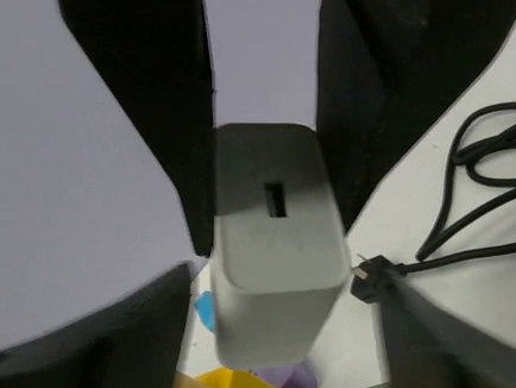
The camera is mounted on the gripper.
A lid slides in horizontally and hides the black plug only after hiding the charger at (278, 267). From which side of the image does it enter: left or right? Left
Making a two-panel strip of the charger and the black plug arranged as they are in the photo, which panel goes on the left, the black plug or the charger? The charger
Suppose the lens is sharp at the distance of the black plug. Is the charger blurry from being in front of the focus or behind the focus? In front of the focus
